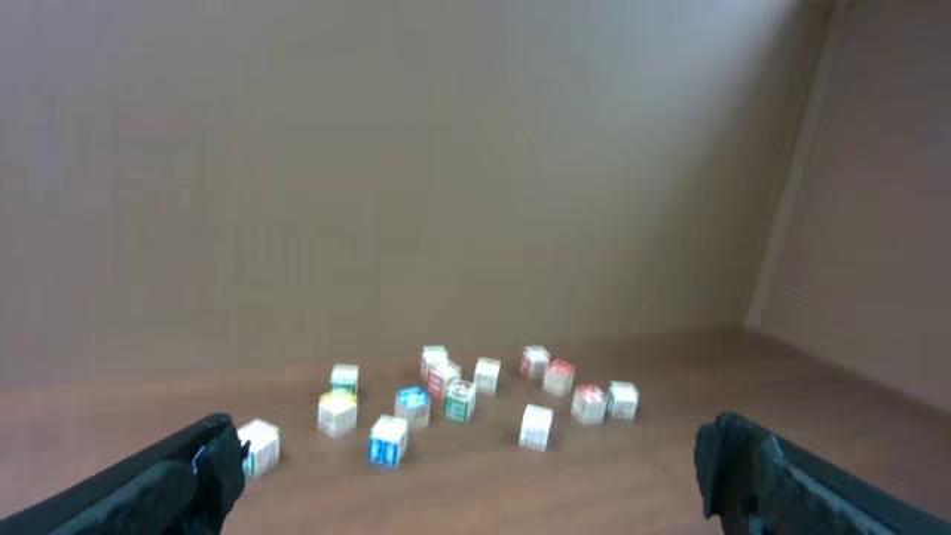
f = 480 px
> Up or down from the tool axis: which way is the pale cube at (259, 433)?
You'd move down.
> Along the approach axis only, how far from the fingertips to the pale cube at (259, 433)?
About 262mm, forward only.
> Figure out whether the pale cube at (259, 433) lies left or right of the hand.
Left.
